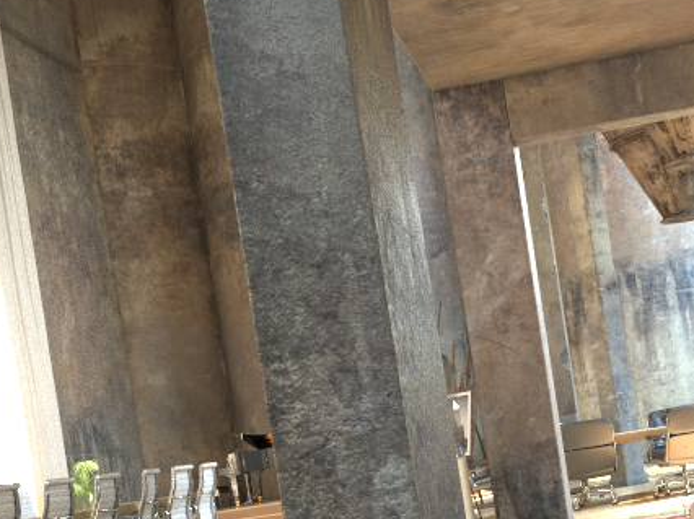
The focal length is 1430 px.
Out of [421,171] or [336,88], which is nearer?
[336,88]

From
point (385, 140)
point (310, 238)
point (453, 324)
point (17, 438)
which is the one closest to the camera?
point (310, 238)

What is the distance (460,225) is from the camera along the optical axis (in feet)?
40.6

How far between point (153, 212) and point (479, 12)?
714 inches

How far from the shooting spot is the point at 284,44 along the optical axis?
4.76 metres

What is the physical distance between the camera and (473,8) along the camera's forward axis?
10.4 m

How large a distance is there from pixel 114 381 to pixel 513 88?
50.8 ft

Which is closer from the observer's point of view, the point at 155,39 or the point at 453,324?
the point at 453,324

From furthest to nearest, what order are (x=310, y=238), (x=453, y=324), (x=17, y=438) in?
(x=453, y=324) > (x=17, y=438) > (x=310, y=238)

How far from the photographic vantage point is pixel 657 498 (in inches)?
555

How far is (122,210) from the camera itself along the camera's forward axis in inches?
1092

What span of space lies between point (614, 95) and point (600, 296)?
20.3ft

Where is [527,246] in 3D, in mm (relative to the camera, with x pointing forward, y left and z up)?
(12249, -1529, 105)

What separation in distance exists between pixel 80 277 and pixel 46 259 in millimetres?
1402

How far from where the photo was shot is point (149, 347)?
27.4 m

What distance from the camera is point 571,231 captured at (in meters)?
25.8

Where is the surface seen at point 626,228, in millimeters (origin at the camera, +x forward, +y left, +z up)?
(25366, -4918, 536)

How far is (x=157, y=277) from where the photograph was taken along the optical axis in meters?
27.8

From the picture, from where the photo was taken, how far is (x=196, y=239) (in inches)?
1125

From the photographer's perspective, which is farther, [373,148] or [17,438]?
[17,438]

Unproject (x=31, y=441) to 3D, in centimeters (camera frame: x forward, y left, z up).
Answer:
(2192, 480, -278)

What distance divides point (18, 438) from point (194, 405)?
6.38 m

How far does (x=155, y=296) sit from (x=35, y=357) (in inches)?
204
